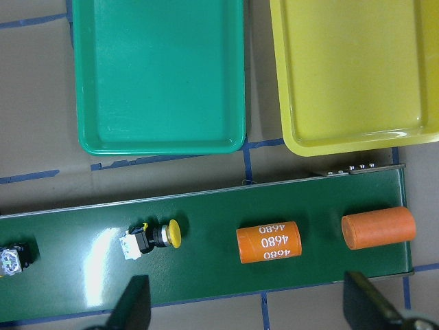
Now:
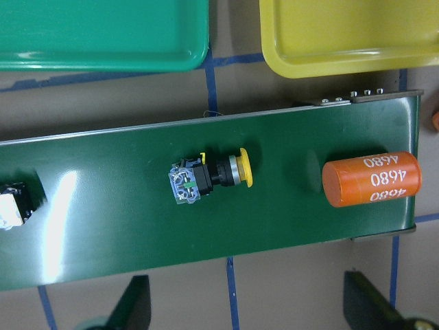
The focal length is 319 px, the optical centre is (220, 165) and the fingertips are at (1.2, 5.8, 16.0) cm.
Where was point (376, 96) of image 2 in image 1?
[369, 169]
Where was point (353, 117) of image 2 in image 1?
[353, 184]
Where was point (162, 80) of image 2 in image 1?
[213, 159]
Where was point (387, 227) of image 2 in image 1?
[394, 270]
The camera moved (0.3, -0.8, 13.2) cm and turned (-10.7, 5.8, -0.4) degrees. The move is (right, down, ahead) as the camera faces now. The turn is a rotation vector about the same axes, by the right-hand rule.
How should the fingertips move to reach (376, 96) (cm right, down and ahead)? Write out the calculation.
Match in image 1: (369, 169)
Lens distortion: small
With the camera's turn undone = (369, 169) rotated by (10.7, -5.8, 0.4) degrees = (333, 111)
Shift in x = 333 - 376 = -43 px
Pixels from centre = 333 - 220 = 113 px
Depth = (focal length × move right - pixels from centre × move ahead) / shift = (319 × 0.3 - 113 × 13.2) / (-43) = (95.7 - 1491.6) / (-43) = -1395.9 / (-43) = 32.5 cm
Right of the camera = (x - centre x) × depth / focal length = (376 - 220) × 32.5 / 319 = 15.9 cm
Down from the camera = (y - centre y) × depth / focal length = (96 - 165) × 32.5 / 319 = -7.0 cm
From the fingertips = (right, down, depth) - fingertips = (15.9, -7.0, 32.5) - (1.2, 5.8, 16.0) = (14.7, -12.8, 16.5) cm
Is that point where the fingertips would close? no
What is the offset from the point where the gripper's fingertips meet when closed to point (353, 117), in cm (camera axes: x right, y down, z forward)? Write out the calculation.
Match in image 1: (353, 184)
Lens distortion: small
With the camera's turn undone = (353, 184) rotated by (10.7, -5.8, 0.4) degrees = (317, 125)
Shift in x = 317 - 353 = -36 px
Pixels from centre = 317 - 220 = 97 px
Depth = (focal length × move right - pixels from centre × move ahead) / shift = (319 × 0.3 - 97 × 13.2) / (-36) = (95.7 - 1280.4) / (-36) = -1184.7 / (-36) = 32.9 cm
Right of the camera = (x - centre x) × depth / focal length = (353 - 220) × 32.9 / 319 = 13.7 cm
Down from the camera = (y - centre y) × depth / focal length = (117 - 165) × 32.9 / 319 = -5.0 cm
From the fingertips = (right, down, depth) - fingertips = (13.7, -5.0, 32.9) - (1.2, 5.8, 16.0) = (12.5, -10.8, 16.9) cm
Is that point where the fingertips would close? no
